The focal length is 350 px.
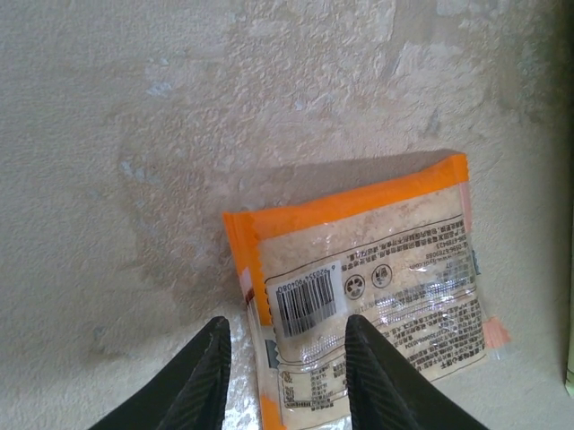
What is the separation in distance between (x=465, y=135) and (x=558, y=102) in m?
0.055

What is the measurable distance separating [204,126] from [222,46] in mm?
25

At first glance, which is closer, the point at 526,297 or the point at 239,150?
the point at 239,150

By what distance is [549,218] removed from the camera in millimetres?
154

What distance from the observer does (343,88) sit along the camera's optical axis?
0.387ft

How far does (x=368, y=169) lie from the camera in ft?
0.402

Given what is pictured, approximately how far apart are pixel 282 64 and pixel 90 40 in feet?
0.179

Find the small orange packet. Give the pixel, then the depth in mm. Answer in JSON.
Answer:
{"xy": [377, 269], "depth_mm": 110}

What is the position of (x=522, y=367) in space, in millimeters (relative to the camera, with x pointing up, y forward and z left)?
(-69, 153, -106)

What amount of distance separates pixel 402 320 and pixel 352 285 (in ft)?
0.083

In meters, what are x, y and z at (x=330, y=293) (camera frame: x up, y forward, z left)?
(-0.024, 0.103, -0.014)

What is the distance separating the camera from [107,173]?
0.096 meters

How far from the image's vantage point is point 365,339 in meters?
0.079

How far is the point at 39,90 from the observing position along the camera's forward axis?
0.090m

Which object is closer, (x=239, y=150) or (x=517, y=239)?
(x=239, y=150)

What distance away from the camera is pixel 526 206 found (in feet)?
0.490

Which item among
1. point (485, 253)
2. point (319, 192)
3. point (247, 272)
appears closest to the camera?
point (247, 272)

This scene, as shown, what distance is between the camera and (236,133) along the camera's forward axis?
10.7cm
